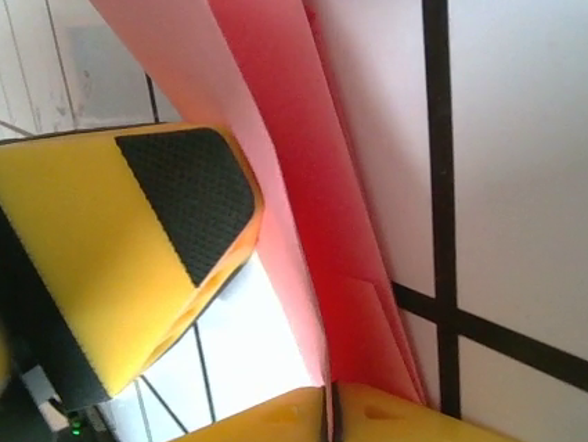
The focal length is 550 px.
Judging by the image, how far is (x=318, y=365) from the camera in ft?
0.348

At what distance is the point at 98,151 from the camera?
0.297 ft

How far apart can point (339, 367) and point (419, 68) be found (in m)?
0.055

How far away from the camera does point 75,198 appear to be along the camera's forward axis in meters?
0.089

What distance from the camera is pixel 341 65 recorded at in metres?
0.078

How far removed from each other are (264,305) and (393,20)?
0.238 feet

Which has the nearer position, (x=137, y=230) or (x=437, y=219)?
(x=437, y=219)

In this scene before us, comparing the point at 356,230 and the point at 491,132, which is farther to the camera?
the point at 356,230

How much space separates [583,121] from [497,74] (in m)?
0.011

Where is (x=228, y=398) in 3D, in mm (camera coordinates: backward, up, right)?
(-160, -51, -19)

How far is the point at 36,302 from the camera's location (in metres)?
0.088

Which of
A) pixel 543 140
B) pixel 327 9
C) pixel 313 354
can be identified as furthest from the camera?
pixel 313 354

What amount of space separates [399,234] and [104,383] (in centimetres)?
5.5

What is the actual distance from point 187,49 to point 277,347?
0.215ft

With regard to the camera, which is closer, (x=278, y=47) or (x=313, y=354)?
(x=278, y=47)

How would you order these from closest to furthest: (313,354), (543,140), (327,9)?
1. (543,140)
2. (327,9)
3. (313,354)

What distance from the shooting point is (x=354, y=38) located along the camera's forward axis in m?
0.074

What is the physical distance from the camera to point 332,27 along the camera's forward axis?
0.253 ft

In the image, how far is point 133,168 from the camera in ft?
0.301

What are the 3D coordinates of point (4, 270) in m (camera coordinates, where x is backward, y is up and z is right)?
(-0.086, -0.008, -0.044)

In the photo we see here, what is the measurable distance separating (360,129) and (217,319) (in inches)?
3.44

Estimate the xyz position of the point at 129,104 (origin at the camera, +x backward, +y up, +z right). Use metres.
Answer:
(-0.164, 0.035, -0.049)

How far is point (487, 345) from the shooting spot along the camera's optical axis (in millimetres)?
69
